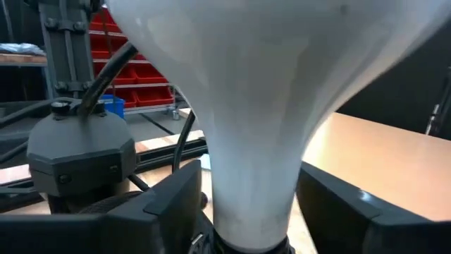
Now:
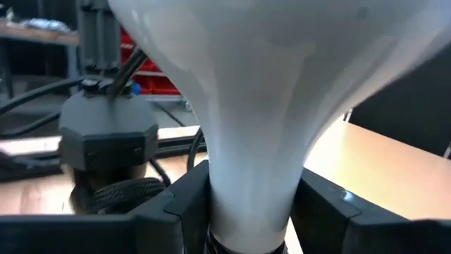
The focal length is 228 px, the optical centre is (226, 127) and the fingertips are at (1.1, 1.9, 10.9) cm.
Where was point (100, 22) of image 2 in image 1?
[69, 43]
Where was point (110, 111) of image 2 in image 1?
[83, 130]
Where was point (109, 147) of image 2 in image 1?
[83, 168]
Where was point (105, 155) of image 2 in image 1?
[80, 177]
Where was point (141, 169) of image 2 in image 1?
[125, 186]
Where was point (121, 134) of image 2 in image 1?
[95, 153]
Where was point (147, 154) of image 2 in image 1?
[125, 171]
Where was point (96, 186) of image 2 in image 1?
[75, 210]
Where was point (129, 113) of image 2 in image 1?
[103, 131]
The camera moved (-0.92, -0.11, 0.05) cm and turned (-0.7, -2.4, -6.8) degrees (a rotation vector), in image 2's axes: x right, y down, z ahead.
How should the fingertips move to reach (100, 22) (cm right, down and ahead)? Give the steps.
Match in image 1: (69, 43)
Lens distortion: small
Corrected for the turn = (69, 43) rotated by (0.7, 2.4, 6.8) degrees = (93, 25)
Shift in x = 93 − 100 = -7 px, too small to triangulate
Estimated depth ≈ 21.4 cm
Right of the camera ≈ -12.0 cm
Down from the camera ≈ -9.9 cm
From the fingertips = (right, down, depth) − fingertips = (-12.0, -9.9, 21.4) − (1.1, 1.9, 10.9) = (-13.1, -11.8, 10.5) cm
Is that point where the fingertips would close? no
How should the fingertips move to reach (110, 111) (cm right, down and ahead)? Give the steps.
Match in image 1: (83, 130)
Lens distortion: small
Corrected for the turn = (83, 130) rotated by (0.7, 2.4, 6.8) degrees = (97, 111)
Shift in x = 97 − 110 = -13 px
Pixels from centre = 97 − 226 = -129 px
Depth = (focal length × move right − pixels from centre × move ahead) / shift = (228 × (-0.92) − (-129) × 0.05) / (-13) = (-209.76 − (-6.45)) / (-13) = -203.31 / (-13) = 15.6 cm
Right of the camera = (x − centre x) × depth / focal length = (110 − 226) × 15.6 / 228 = -7.9 cm
Down from the camera = (y − centre y) × depth / focal length = (111 − 127) × 15.6 / 228 = -1.1 cm
From the fingertips = (right, down, depth) − fingertips = (-7.9, -1.1, 15.6) − (1.1, 1.9, 10.9) = (-9.0, -3.0, 4.7) cm
Is that point where the fingertips would close? no
